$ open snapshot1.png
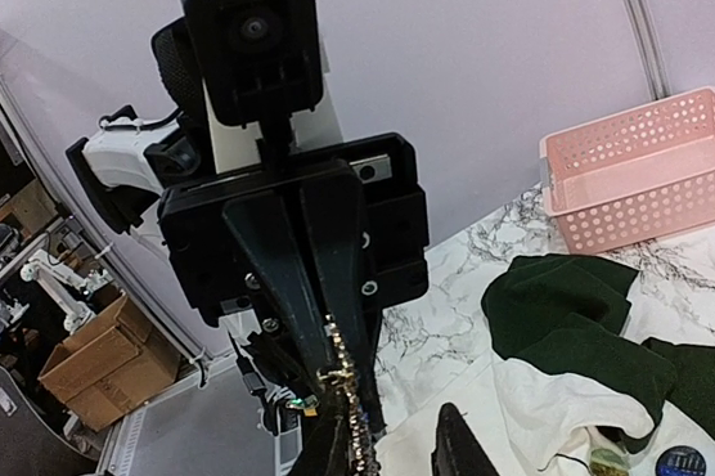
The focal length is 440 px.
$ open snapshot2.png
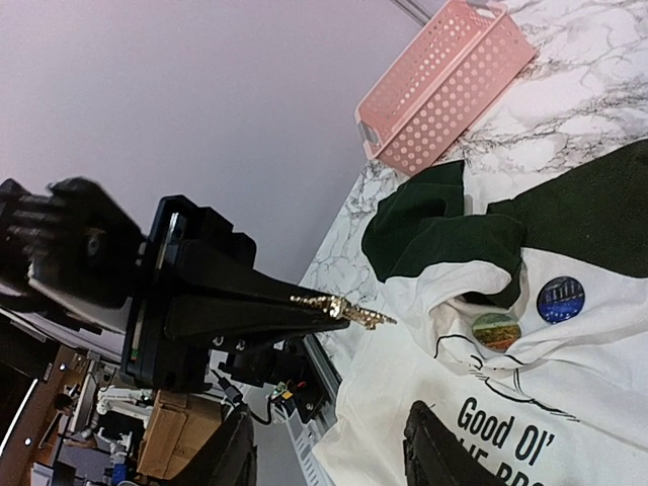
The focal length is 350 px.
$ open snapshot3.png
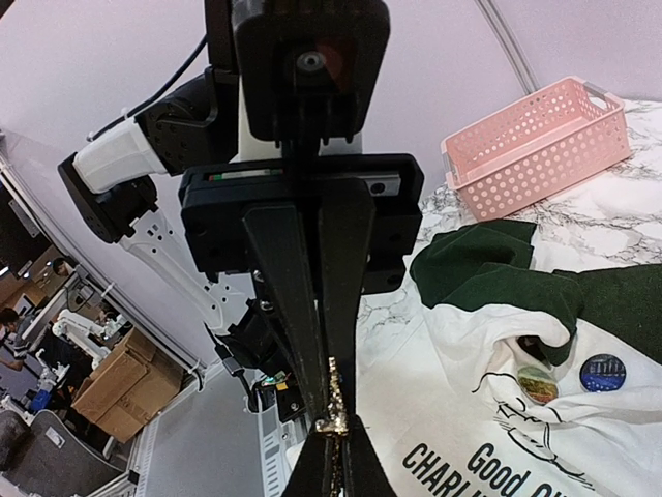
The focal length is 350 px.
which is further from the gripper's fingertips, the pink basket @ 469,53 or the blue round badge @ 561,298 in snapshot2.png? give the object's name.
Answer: the pink basket
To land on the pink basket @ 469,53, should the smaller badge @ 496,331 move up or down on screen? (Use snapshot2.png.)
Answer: up
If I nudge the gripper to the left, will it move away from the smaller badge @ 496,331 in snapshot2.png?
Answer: yes
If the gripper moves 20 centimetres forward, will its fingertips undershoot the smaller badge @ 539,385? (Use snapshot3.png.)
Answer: no
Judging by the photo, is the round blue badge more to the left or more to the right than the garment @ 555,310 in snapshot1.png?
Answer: right
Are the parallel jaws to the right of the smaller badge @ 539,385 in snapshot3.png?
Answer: no
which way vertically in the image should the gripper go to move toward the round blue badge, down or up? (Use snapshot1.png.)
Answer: down
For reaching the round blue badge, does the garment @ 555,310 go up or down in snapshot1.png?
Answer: down
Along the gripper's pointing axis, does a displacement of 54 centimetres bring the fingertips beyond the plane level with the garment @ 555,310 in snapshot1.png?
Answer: yes
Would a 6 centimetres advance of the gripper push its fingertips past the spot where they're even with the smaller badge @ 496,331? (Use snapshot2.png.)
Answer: no
